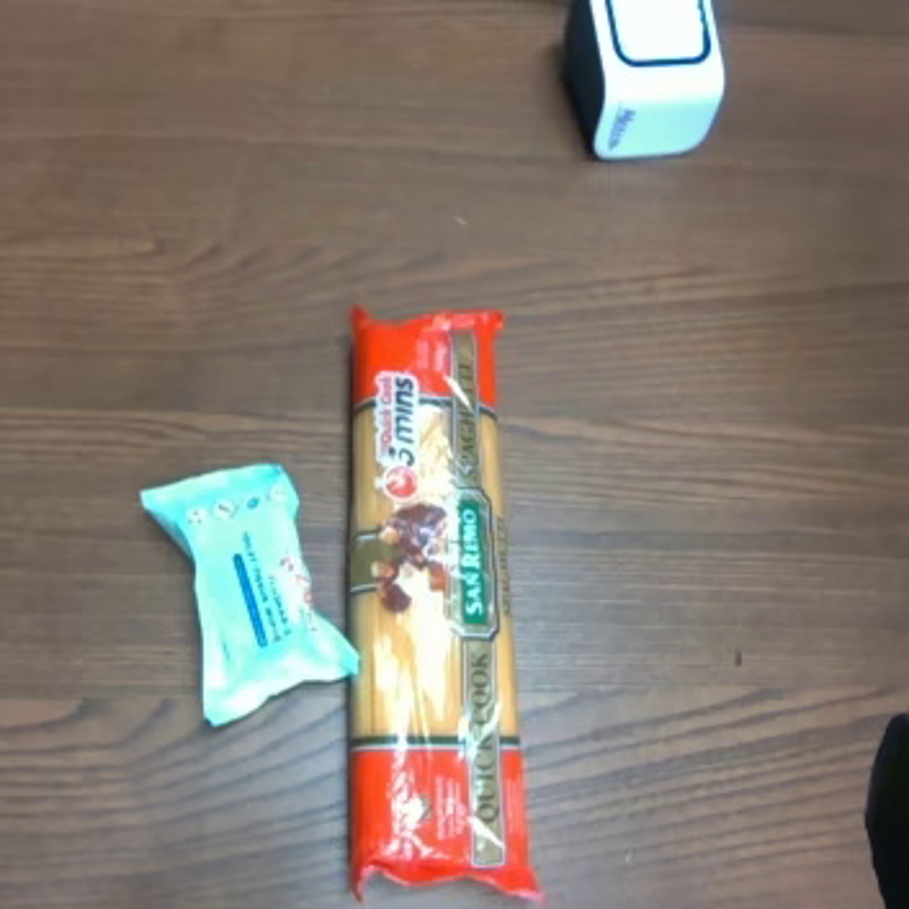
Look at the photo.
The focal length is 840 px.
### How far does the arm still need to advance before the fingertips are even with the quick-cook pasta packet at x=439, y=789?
About 21.0 cm.

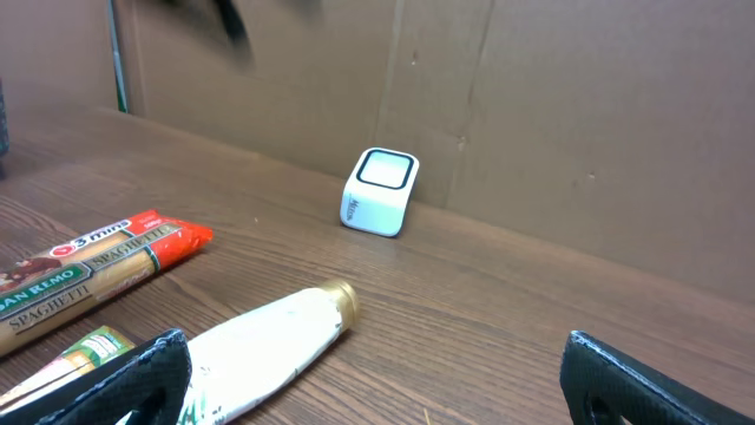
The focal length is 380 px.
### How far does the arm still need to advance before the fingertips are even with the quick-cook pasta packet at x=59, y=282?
About 19.1 cm.

